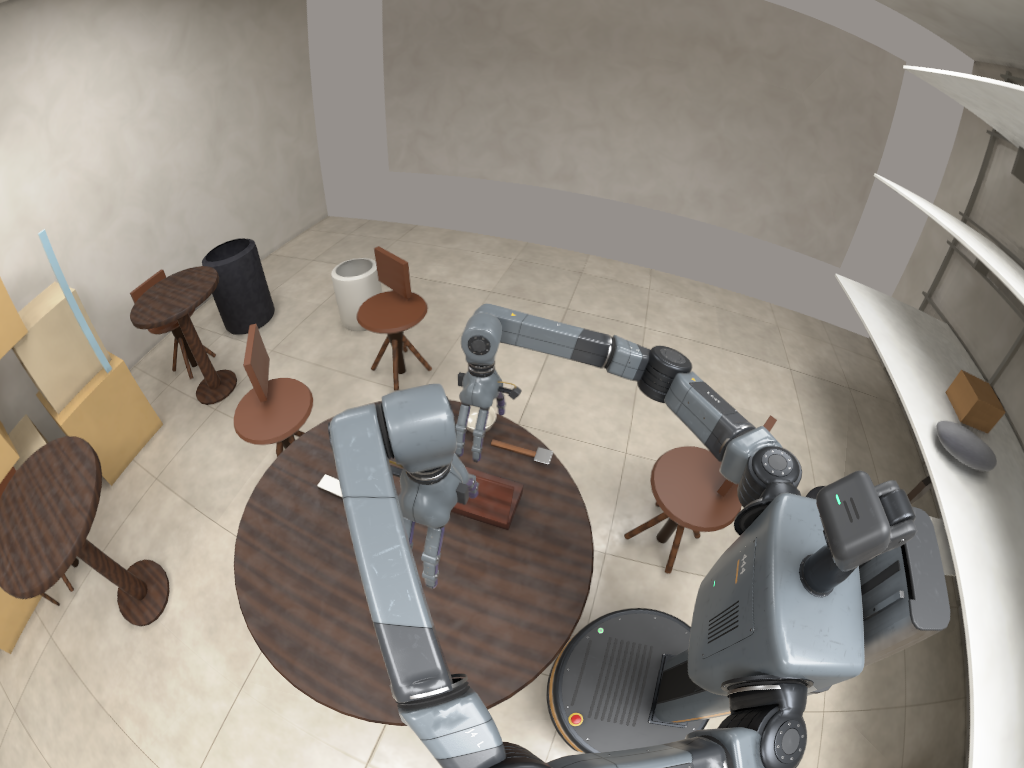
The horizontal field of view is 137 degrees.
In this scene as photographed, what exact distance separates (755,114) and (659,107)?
3.805 feet

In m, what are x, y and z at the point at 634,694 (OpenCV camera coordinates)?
(0.404, 1.024, 1.116)

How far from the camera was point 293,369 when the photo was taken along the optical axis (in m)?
2.54

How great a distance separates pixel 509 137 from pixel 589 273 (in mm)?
2710

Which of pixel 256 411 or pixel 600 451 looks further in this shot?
pixel 600 451

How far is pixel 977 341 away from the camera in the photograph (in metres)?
1.69

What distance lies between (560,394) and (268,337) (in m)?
2.11

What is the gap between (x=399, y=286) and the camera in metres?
2.27

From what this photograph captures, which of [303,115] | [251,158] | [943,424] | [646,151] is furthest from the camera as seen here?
[646,151]

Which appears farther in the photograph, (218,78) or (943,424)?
(218,78)

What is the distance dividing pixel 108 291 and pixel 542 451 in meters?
3.29

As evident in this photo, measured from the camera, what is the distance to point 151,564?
1453mm

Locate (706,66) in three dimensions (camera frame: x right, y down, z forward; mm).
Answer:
(2194, -3581, 3554)

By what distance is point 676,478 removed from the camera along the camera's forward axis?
153.1 centimetres

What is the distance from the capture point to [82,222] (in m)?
1.71

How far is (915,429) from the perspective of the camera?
48.32 inches

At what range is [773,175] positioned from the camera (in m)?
4.10

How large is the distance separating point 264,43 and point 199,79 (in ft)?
2.64

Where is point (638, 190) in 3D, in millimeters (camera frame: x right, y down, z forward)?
(1599, -2445, 4882)

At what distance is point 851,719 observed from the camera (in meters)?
1.06

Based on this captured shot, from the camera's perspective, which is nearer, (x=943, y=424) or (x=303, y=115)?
(x=943, y=424)

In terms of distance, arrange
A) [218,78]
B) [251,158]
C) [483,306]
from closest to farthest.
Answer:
[483,306] → [218,78] → [251,158]

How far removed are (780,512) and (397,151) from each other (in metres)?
6.44
